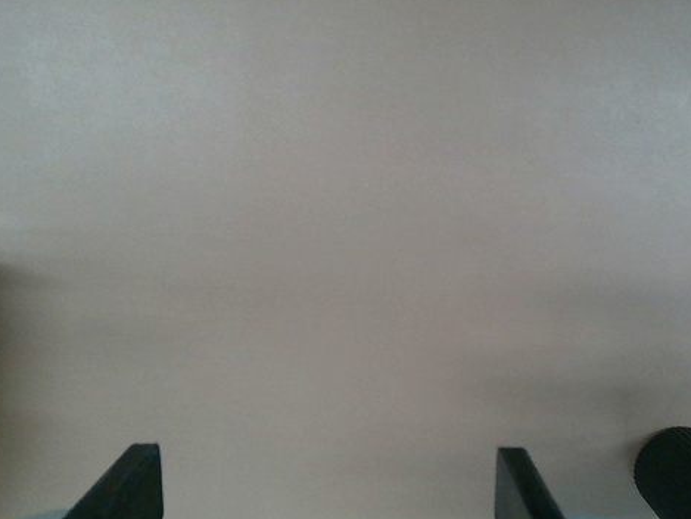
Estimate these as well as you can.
**What's the camera's distance to point (448, 316)? Give it in inches. No need to be exact. Spell it out.**
twenty-two inches

**What's the camera depth reading for point (302, 130)? Give it in inches. No need to be exact. Spell it out.**
twenty-one inches

**Give me the direct distance from point (302, 130) to point (151, 208). Give it in inches. No need to be exact. Spell it out.**
seven inches

**In the actual world, point (139, 92) is how far from point (230, 187)? Give it in inches. No need to be exact. Spell it out.**
five inches

